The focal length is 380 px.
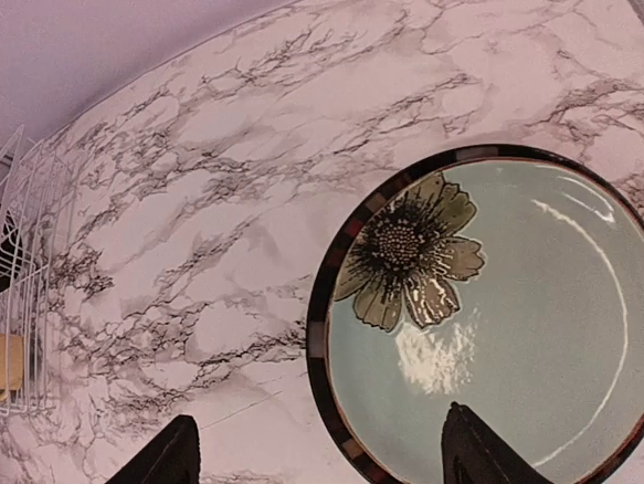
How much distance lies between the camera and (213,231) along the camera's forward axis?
0.330 meters

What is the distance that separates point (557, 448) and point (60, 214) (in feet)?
2.129

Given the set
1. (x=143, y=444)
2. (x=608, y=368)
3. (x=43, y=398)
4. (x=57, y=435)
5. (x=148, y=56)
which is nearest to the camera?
(x=608, y=368)

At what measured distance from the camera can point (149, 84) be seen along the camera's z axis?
47.6 cm

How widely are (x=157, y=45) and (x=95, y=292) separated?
0.358 meters

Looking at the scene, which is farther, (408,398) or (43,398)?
(43,398)

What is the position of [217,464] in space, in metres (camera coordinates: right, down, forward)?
(-0.083, 0.179, 0.262)

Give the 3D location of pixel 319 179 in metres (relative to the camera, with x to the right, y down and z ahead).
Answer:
(-0.002, -0.049, 0.296)

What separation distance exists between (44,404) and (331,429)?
44.1cm

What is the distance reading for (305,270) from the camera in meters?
0.279

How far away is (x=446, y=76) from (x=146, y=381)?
14.85 inches

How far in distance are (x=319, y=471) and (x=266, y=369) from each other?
0.084m

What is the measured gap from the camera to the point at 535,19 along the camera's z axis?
25.2 centimetres

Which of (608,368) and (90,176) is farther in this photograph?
(90,176)

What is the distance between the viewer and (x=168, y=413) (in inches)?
11.65

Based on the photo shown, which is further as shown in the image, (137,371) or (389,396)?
(137,371)

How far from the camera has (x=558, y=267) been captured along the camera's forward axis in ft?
0.635

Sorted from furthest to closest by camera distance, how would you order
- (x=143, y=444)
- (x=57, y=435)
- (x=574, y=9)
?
(x=57, y=435) > (x=143, y=444) > (x=574, y=9)

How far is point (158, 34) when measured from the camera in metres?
0.453

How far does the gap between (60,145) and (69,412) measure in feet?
1.587

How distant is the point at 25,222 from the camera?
22.35 inches

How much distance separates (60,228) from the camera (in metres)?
0.481

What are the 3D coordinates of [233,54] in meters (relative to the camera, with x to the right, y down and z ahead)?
(-0.103, -0.221, 0.404)
